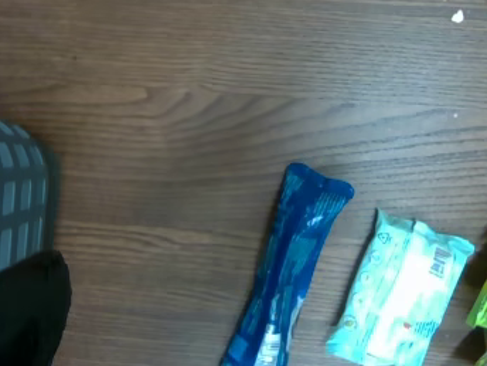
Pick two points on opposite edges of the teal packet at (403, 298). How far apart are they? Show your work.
True size ≈ 7.6 cm
Opposite edges: (355, 279), (443, 314)
Apparent size = √((443 − 355)² + (314 − 279)²) = 95 px
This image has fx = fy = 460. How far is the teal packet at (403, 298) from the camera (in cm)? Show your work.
Depth = focal length × true size ÷ apparent size = 460 × 7.6 ÷ 95 = 36.8 cm
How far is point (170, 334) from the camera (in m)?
0.404
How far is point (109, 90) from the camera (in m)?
0.419
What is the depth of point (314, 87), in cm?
41.6
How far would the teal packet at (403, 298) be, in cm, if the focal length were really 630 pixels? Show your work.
Depth = focal length × true size ÷ apparent size = 630 × 7.6 ÷ 95 = 50.4 cm
